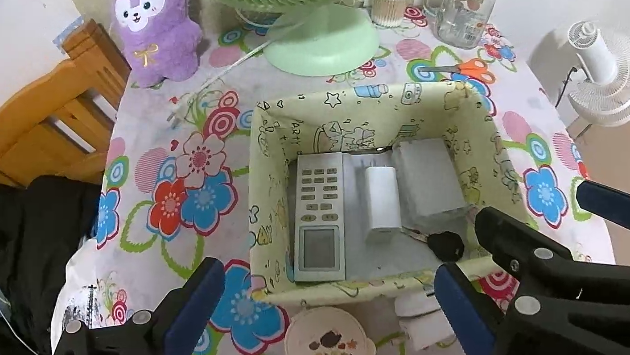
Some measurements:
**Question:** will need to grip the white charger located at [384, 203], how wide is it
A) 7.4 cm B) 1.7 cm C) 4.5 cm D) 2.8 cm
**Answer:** D

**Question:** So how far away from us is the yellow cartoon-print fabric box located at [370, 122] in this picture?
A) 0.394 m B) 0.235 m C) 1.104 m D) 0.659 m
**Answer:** B

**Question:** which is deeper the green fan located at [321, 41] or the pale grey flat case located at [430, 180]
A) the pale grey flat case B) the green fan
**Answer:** B

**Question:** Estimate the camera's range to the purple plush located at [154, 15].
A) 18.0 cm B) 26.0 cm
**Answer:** B

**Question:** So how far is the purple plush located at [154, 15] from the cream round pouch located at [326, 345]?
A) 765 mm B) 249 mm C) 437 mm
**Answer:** C

